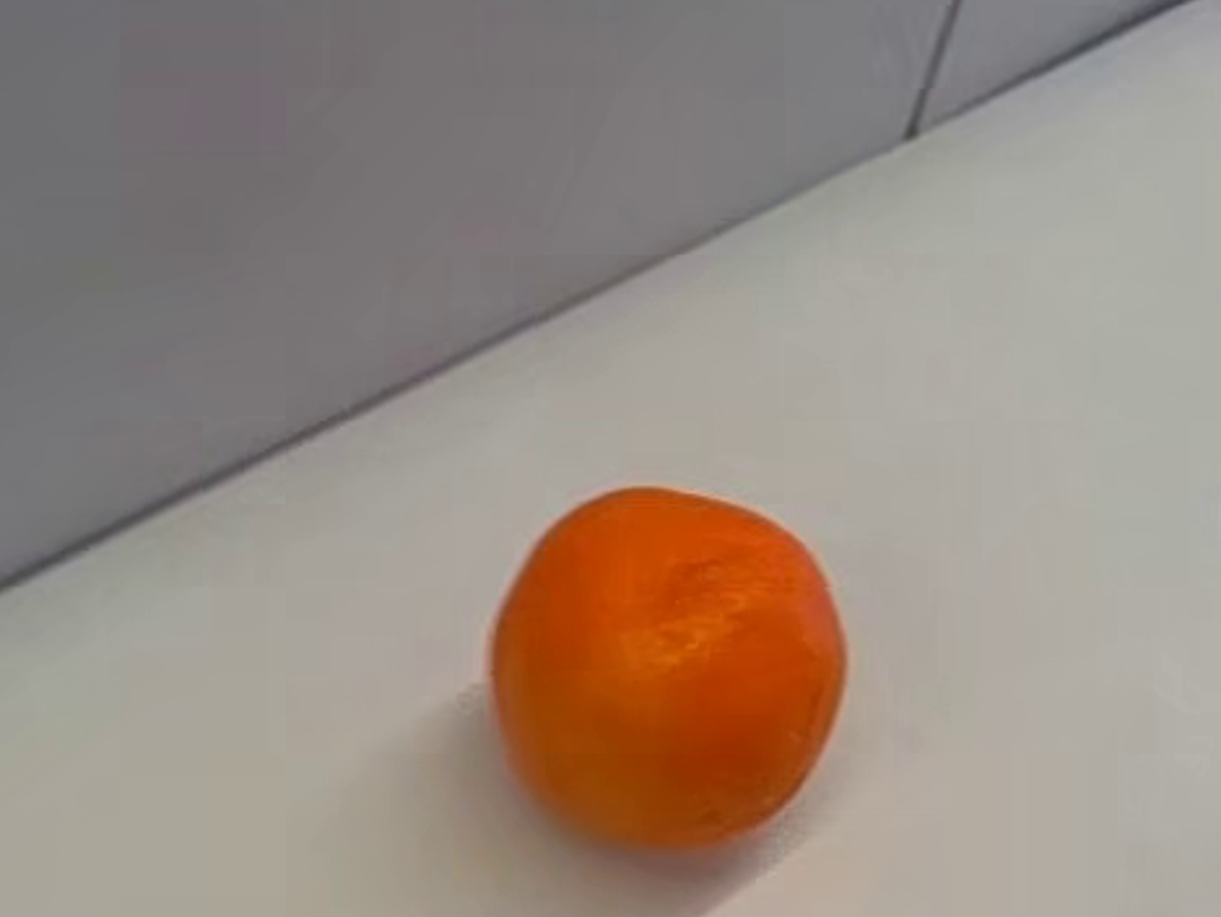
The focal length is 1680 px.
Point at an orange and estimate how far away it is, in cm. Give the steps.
Position in the image: (668, 668)
Endpoints: (625, 848), (706, 496)
Size in pixels = sqrt((706 - 625)**2 + (848 - 496)**2) = 361 px
Real size ~ 7.6 cm
Distance = focal length * real size / size in pixels = 1680 * 7.6 / 361 = 35.4 cm
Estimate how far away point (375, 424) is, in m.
0.455
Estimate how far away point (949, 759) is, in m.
0.405
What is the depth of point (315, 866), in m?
0.378
